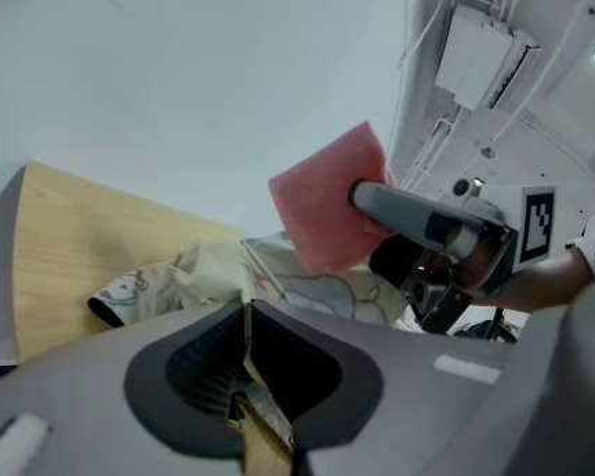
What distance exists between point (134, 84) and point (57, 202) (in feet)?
0.673

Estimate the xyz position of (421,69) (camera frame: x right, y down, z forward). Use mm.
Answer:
(1409, -1628, 1666)

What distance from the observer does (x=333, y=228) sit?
0.179m

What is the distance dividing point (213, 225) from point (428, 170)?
140.01 inches

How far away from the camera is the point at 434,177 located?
139.12 inches

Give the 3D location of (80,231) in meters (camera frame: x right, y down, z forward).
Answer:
(-0.240, 0.004, 0.157)

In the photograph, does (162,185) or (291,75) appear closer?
(162,185)

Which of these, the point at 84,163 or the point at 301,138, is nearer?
the point at 84,163

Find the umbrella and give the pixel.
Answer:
[206,266]

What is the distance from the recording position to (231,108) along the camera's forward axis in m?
0.366

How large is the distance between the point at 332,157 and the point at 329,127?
0.737 metres

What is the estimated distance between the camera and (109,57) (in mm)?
135

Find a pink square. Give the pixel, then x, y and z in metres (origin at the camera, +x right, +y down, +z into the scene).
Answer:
(329, 197), at (0.026, -0.032, 0.171)

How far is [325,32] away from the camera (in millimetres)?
416

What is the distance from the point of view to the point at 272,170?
651 millimetres

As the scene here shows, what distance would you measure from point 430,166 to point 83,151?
371.2 centimetres

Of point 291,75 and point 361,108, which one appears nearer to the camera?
point 291,75

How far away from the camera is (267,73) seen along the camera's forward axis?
0.374 meters

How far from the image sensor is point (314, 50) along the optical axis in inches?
17.08
